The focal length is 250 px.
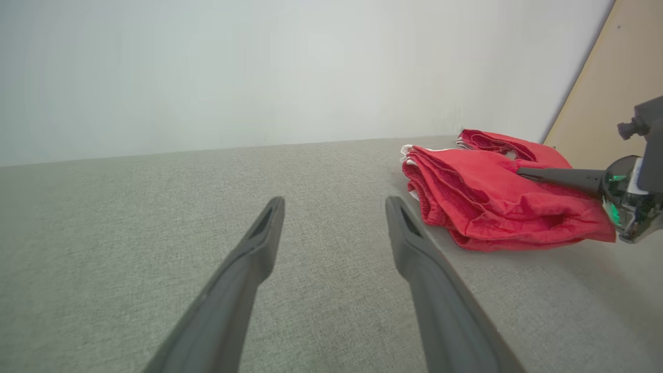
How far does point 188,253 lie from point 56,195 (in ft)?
0.551

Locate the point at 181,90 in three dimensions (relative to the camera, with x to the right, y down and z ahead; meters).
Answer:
(-0.277, -0.169, 0.472)

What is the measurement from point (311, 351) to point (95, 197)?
0.801 feet

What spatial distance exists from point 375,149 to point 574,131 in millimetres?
875

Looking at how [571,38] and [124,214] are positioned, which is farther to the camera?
[571,38]

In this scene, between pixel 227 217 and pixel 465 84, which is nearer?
pixel 227 217

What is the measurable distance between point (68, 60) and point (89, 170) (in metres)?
0.264

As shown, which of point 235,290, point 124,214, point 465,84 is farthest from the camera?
point 465,84

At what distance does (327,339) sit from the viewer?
150 millimetres

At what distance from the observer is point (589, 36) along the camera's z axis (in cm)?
77.4

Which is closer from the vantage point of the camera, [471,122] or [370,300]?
[370,300]

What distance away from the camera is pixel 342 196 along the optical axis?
0.274 metres

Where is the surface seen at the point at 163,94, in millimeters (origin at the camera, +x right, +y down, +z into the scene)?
(-306, -159, 464)

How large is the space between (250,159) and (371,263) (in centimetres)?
20.8

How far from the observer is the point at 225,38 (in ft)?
1.509

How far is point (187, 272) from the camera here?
174mm

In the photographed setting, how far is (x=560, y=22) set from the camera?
70.7 cm

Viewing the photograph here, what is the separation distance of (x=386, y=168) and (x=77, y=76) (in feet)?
1.732

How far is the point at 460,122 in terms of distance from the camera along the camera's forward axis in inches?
30.24

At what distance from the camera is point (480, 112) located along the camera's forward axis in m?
0.771

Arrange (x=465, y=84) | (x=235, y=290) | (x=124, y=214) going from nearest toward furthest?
(x=235, y=290) < (x=124, y=214) < (x=465, y=84)

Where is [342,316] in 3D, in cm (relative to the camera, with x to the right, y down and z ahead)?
(0.9, 8.9, 16.3)

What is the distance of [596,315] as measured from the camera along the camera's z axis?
0.631 ft
